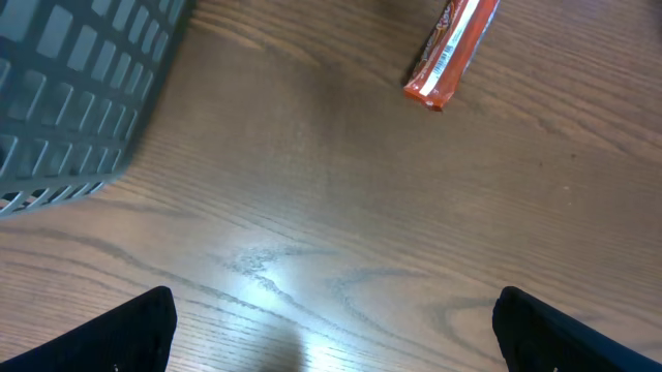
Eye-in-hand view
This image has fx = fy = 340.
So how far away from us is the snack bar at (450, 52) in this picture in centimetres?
Approximately 32.6 cm.

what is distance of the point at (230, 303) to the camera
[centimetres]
The camera is 34.8 cm from the point at (230, 303).

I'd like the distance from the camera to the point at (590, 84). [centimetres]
It's roughly 36.6 cm from the lens.

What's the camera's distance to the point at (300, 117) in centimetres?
Close to 34.8 cm.

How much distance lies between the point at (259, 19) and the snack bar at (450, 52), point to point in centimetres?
I'd say 19.6 cm.

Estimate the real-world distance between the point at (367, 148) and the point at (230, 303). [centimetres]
21.6 cm

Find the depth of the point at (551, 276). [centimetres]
About 36.8 cm from the camera.

